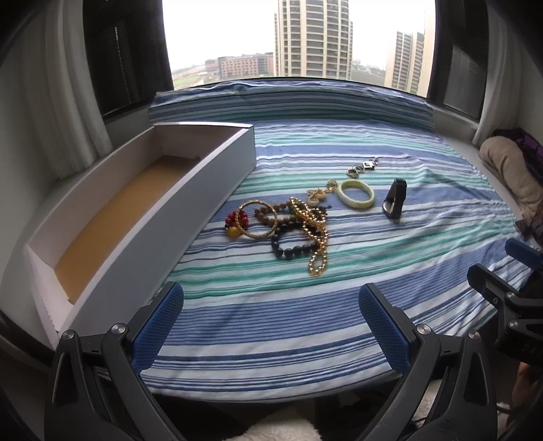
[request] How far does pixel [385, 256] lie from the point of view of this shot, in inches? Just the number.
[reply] 11.5
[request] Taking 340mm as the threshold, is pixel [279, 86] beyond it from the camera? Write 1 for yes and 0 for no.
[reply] 1
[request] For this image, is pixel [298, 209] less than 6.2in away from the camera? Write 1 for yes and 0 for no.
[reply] 0
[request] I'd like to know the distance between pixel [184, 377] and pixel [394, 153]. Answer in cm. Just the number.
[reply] 69.2
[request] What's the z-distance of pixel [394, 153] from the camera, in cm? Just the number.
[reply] 51.3
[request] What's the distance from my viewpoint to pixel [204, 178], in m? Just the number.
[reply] 0.305
